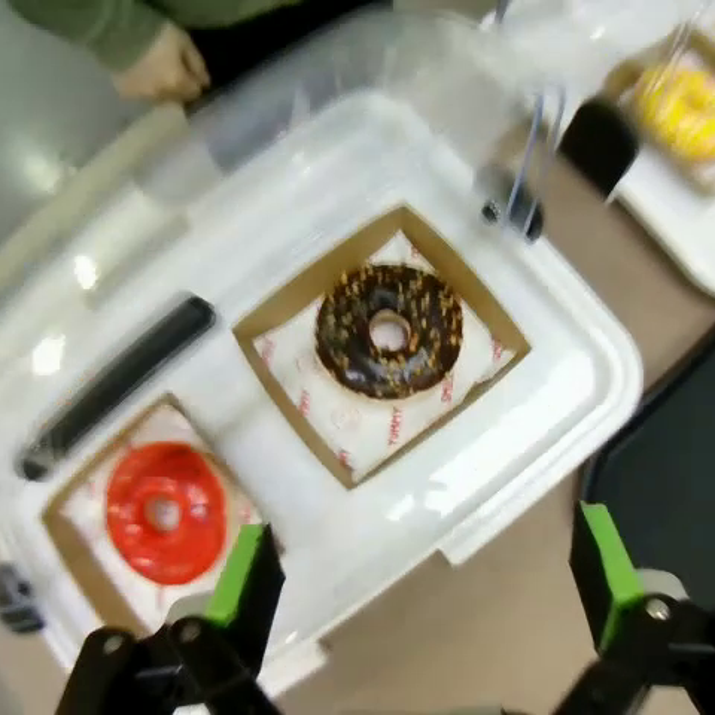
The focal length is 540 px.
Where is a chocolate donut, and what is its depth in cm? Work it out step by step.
Pixel: (408, 297)
Endpoints: (316, 332), (462, 332)
Apparent size = 462 - 316 = 146 px
Physical size: about 9.1 cm
Distance from the camera = focal length * physical size / apparent size = 540 * 9.1 / 146 = 33.7 cm
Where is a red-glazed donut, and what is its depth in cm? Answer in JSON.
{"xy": [164, 492], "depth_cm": 32.3}
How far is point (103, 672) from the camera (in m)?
0.08
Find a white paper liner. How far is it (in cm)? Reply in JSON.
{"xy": [362, 431], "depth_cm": 35.0}
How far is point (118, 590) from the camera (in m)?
0.34
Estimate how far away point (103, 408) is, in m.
0.16
